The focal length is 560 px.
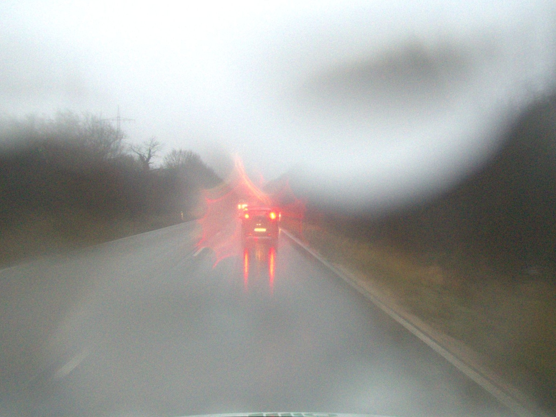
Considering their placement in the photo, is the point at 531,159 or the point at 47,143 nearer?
the point at 531,159

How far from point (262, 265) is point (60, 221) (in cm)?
1123

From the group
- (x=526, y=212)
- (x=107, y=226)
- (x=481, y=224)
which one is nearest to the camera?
(x=526, y=212)

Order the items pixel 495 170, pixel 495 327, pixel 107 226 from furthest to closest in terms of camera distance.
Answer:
pixel 107 226, pixel 495 170, pixel 495 327

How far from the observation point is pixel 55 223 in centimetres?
2767

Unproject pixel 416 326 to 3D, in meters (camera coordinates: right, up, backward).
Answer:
(1.85, -1.50, -7.58)

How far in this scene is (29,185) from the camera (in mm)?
24706

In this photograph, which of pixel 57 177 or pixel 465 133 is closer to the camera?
pixel 465 133

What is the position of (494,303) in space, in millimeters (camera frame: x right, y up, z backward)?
(3869, -1626, -10152)

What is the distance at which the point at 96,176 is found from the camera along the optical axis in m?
35.9

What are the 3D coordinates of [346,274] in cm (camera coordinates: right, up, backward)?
(165, -150, -1349)

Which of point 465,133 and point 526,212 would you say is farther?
point 465,133

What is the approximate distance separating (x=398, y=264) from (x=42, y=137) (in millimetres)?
21680

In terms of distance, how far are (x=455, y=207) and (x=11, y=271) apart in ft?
45.3

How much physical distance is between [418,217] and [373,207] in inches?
301

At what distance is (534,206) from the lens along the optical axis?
47.7 feet

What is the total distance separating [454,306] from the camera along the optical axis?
335 inches

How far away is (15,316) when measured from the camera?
7572 millimetres

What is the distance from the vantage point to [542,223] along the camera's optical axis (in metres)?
13.7

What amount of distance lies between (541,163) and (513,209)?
2.58 m

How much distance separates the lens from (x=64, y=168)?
1209 inches

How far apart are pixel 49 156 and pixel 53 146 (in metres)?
0.62

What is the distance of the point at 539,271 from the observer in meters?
14.5
